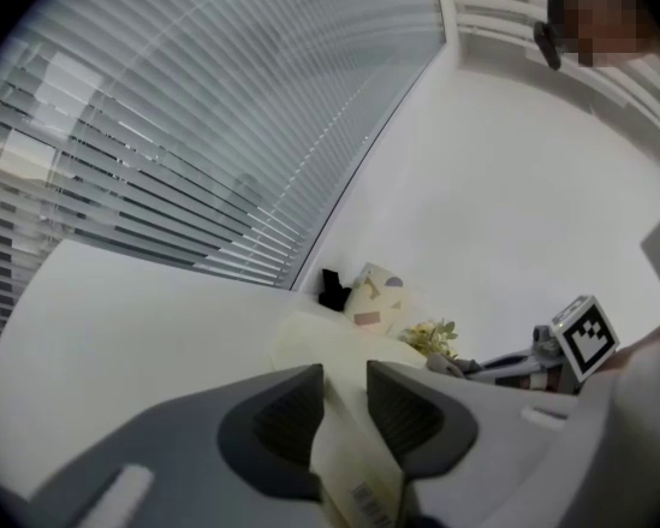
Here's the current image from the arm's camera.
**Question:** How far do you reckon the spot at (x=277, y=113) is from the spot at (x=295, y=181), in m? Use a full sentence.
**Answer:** Going straight from the spot at (x=277, y=113) to the spot at (x=295, y=181) covers 0.156m.

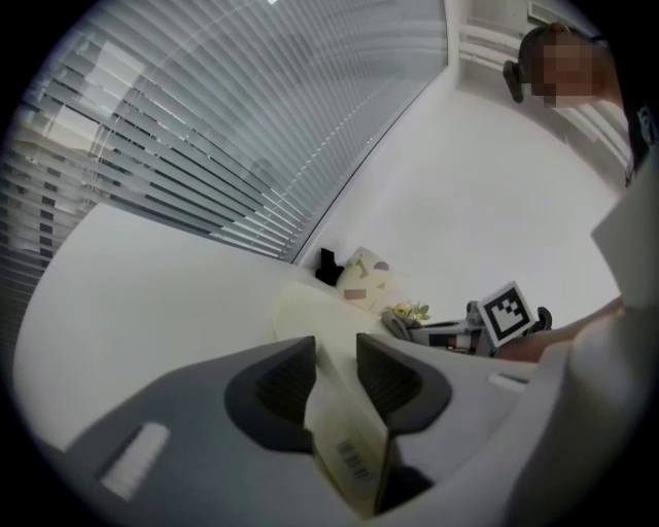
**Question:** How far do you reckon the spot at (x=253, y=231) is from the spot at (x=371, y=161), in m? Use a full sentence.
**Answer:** Going straight from the spot at (x=253, y=231) to the spot at (x=371, y=161) covers 0.482m.

